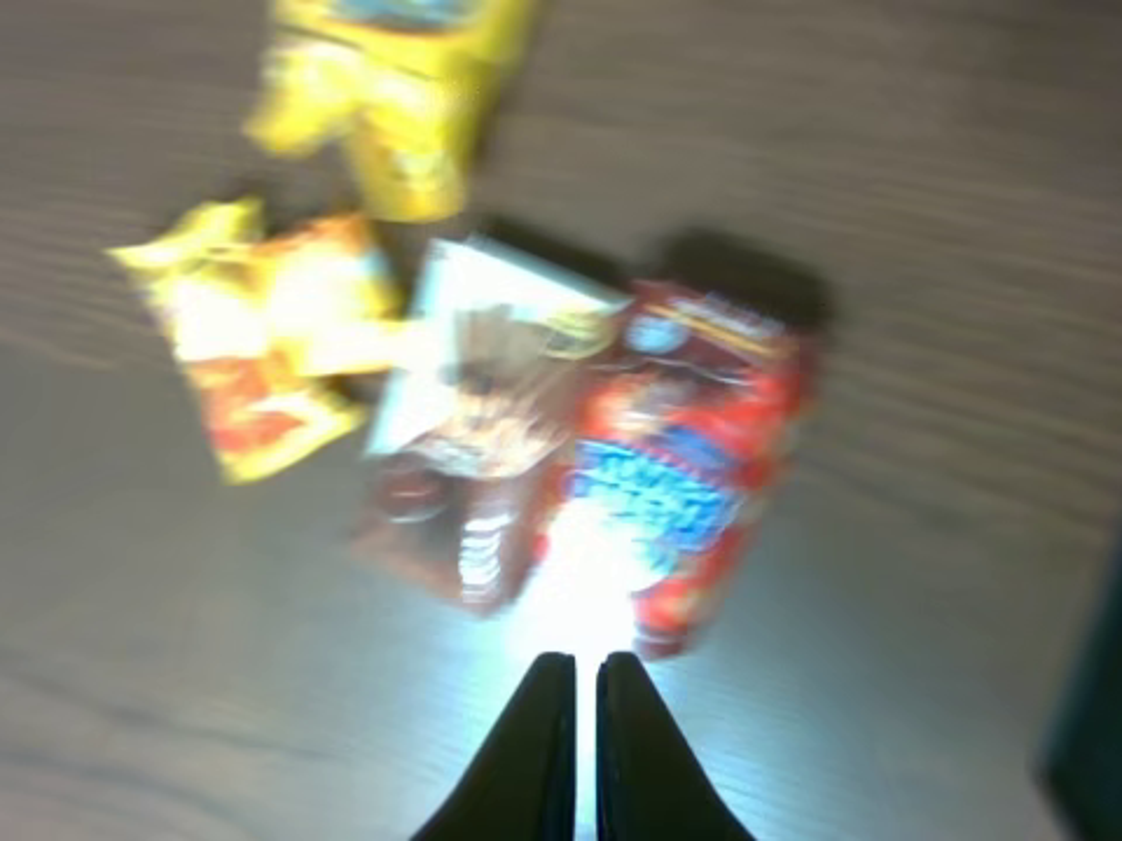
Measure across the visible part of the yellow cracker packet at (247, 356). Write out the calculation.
Actual size: about 12.4 cm
Edge pixels: (180, 221), (299, 459)
Apparent size = sqrt((299 - 180)^2 + (459 - 221)^2) = 266 px
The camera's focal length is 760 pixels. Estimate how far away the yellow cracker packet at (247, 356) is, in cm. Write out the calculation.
Depth = focal length * actual size / apparent size = 760 * 12.4 / 266 = 35.4 cm
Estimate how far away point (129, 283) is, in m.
0.387
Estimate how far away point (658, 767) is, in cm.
6.4
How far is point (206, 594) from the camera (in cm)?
40.5
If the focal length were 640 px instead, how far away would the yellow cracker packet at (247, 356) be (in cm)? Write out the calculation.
Depth = focal length * actual size / apparent size = 640 * 12.4 / 266 = 29.8 cm
